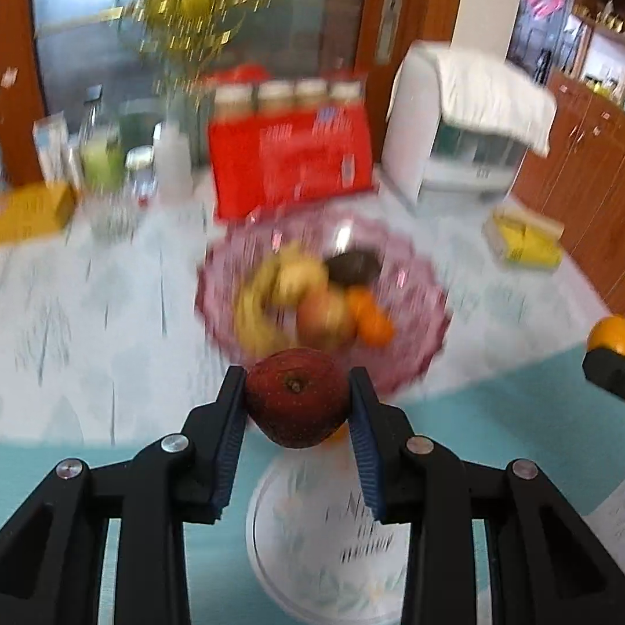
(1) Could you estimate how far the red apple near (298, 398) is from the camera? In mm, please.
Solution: Roughly 100 mm.
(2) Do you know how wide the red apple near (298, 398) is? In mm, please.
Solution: Something like 31 mm.
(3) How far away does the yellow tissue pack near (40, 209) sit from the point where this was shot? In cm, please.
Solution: 46.8 cm or so.
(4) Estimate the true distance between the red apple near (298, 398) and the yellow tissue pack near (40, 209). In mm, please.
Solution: I get 575 mm.
